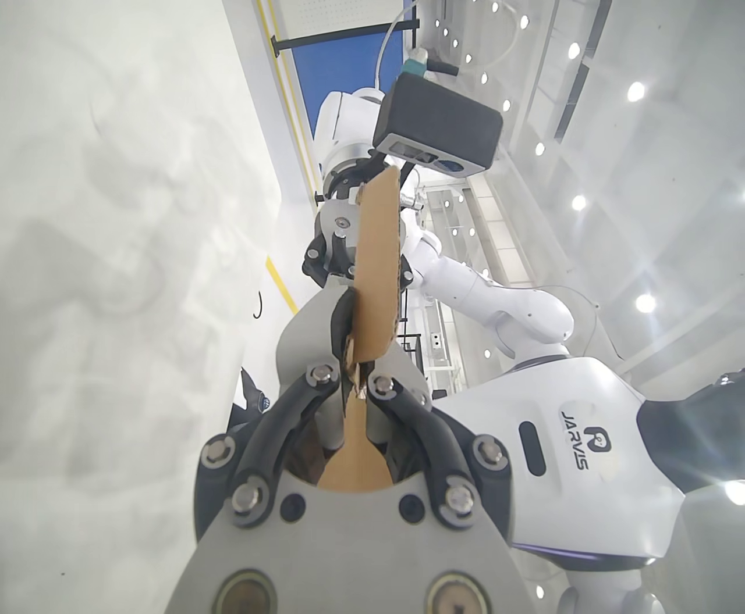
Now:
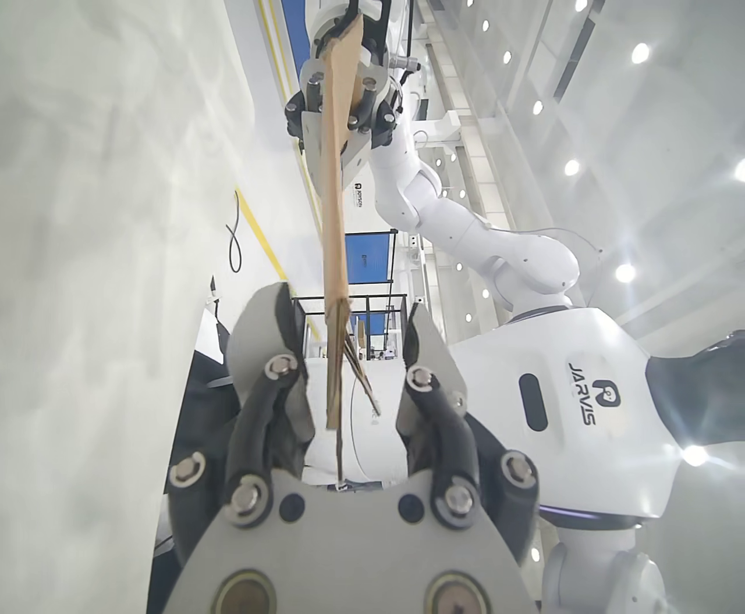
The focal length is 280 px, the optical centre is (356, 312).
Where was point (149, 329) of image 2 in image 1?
[202, 390]
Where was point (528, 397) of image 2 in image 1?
[528, 444]
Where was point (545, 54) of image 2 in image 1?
[543, 99]
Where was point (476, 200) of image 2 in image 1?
[486, 237]
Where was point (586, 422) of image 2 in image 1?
[580, 467]
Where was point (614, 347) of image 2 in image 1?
[605, 394]
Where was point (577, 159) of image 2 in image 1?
[583, 195]
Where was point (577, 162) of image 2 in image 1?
[584, 197]
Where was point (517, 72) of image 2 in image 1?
[517, 118]
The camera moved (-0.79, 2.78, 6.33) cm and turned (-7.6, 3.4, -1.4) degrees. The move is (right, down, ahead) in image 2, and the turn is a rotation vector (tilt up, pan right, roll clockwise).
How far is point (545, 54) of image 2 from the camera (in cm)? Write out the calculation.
In image 1: (543, 99)
Lens distortion: too large to triangulate
Depth ≈ 399.1 cm
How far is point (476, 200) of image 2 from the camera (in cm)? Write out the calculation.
In image 1: (486, 237)
Lens distortion: small
With the camera's turn undone = (486, 237) rotated by (7.6, -3.4, 1.4) degrees = (474, 201)
Disparity in x = 474 - 476 = -2 px, too small to triangulate
Depth ≈ 547.5 cm
